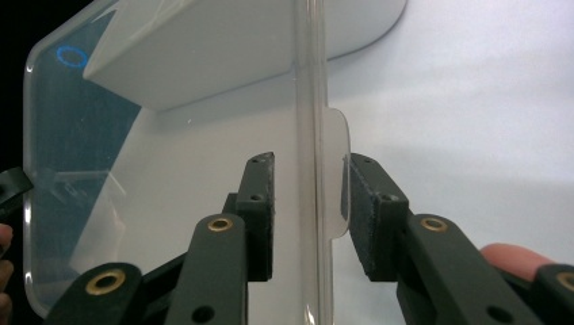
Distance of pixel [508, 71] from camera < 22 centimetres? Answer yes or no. yes
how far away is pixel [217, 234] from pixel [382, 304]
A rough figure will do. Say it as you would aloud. eight centimetres
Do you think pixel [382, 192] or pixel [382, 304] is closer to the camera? pixel [382, 192]
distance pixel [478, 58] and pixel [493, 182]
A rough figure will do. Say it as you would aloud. six centimetres
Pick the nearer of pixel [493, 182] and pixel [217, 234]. pixel [217, 234]
